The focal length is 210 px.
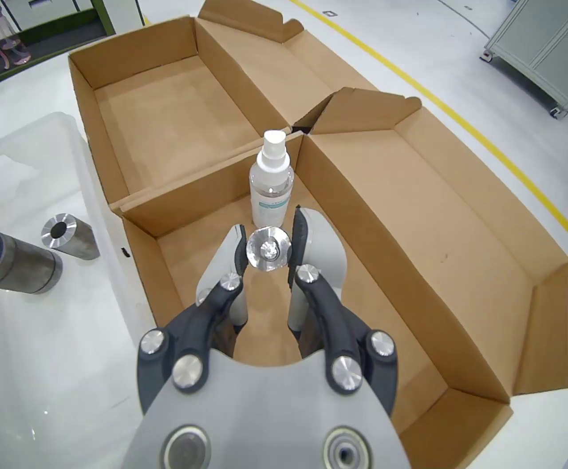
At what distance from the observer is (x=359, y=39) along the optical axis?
5.453 ft

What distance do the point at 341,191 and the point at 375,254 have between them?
3.15 inches

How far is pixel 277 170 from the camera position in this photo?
0.166 m

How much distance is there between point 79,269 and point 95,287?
0.033 meters

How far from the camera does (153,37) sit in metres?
0.341

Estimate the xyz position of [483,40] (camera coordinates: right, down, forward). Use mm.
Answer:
(2390, -2139, 2066)

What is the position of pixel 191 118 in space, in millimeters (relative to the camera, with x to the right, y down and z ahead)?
(-135, -173, 335)

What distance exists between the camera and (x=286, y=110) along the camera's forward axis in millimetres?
265

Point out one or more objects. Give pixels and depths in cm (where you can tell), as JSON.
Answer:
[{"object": "wider dark metal cylinder", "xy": [26, 266]}, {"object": "white cap", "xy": [274, 148], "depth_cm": 14.8}]

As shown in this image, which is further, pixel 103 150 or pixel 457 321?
pixel 103 150

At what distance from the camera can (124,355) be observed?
0.215 m

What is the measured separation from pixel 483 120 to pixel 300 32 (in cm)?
174.2

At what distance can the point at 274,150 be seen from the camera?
5.93 inches

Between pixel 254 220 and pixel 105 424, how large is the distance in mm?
255

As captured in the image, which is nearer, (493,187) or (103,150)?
(103,150)

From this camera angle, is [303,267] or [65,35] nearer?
[303,267]

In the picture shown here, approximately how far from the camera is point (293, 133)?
24.4cm

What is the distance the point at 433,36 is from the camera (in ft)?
6.194
